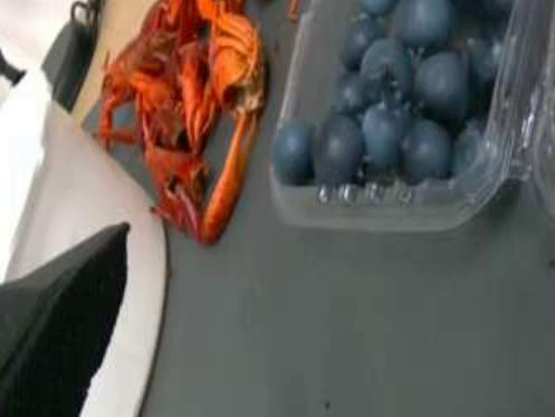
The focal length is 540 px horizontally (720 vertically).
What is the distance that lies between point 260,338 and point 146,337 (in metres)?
0.081

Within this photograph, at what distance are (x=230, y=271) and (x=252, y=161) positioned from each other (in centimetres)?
4.6

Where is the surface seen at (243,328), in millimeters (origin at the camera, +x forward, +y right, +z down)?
(245, -14, 41)

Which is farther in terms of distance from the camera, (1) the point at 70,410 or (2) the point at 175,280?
(2) the point at 175,280

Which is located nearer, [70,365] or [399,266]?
[70,365]

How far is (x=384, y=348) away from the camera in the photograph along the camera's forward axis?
181 millimetres

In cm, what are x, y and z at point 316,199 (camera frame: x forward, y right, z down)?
(18.4, 1.4, -0.2)

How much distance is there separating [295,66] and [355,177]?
4.8 cm

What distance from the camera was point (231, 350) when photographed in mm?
247

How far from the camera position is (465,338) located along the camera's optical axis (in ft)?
0.520

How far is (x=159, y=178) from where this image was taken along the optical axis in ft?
1.034

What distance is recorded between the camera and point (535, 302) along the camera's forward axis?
14.5cm

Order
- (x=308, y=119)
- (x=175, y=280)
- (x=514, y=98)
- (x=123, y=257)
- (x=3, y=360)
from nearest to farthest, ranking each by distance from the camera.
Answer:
(x=3, y=360)
(x=123, y=257)
(x=514, y=98)
(x=308, y=119)
(x=175, y=280)

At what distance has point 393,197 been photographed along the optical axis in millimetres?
160

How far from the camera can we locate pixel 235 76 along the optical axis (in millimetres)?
274

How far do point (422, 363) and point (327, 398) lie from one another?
0.040 metres

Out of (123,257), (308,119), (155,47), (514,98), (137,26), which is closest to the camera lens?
(123,257)

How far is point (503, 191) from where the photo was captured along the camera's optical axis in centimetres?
16.5

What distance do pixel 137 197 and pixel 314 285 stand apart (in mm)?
144

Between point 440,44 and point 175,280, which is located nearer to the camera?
point 440,44

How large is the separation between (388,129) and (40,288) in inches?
4.66

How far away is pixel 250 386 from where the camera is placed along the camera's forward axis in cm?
22.8

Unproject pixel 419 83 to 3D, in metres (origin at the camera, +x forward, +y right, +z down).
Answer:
(0.175, 0.047, -0.031)
